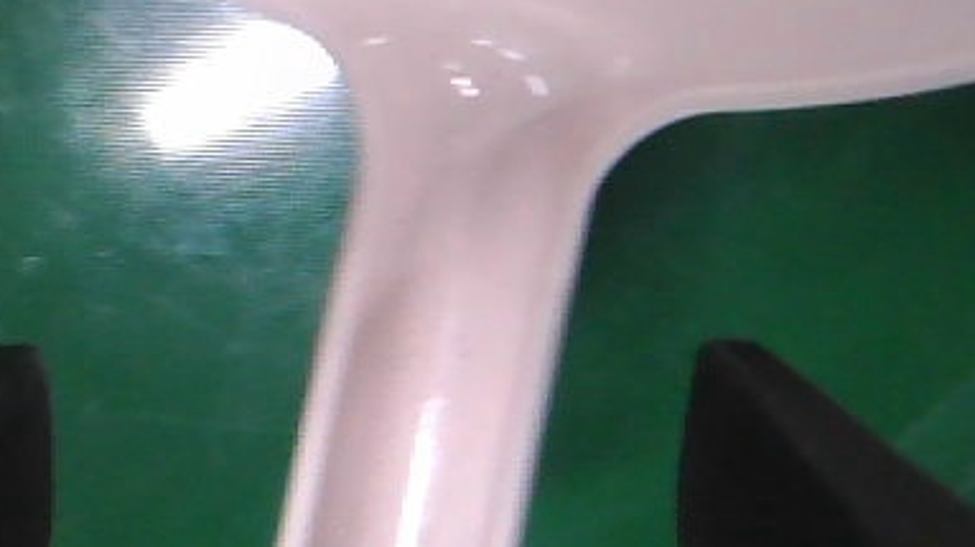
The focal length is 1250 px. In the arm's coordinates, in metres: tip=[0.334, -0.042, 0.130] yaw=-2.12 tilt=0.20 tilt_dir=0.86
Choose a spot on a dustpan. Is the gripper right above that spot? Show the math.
Dustpan: at (436, 423)
Spot straight below the gripper: (426, 266)
Offset right in the image ≈ 0.002 m
Offset up in the image ≈ -0.020 m
Image right, in the arm's axes = (cos(yaw), sin(yaw)) = (cos(-2.12), sin(-2.12)) = (-0.522, -0.853)
Image up, in the arm's axes = (-sin(yaw), cos(yaw)) = (0.853, -0.522)
Move = offset right × image right + offset up × image up = 0.002 × (-0.522, -0.853) + (-0.020) × (0.853, -0.522) = (-0.018, 0.009) m
New position = tip + move = (0.334, -0.042) + (-0.018, 0.009) = (0.316, -0.033) m
Length of the move = √((-0.018)² + 0.009²) = 0.02012 m
Lined up (within 0.02 m)? 0.02012 ≥ 0.02, so no
